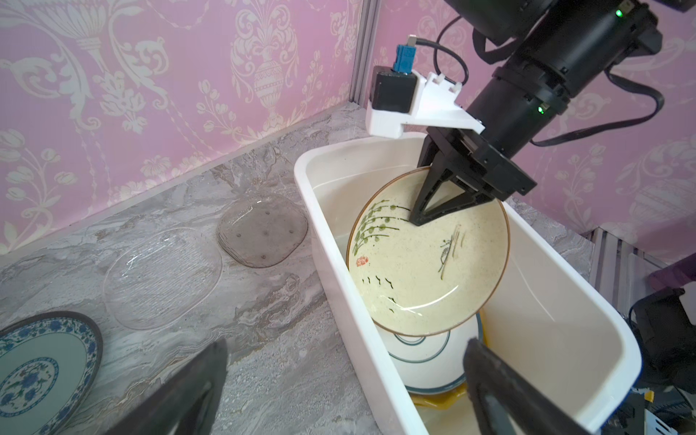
The gripper is, relative to the cream floral plate at (426, 272) in this image, on the left.
From the white plastic bin at (556, 331), the spot where the cream floral plate at (426, 272) is lies, in the camera's frame, 135 millimeters left, 55 millimeters up and 18 millimeters forward.
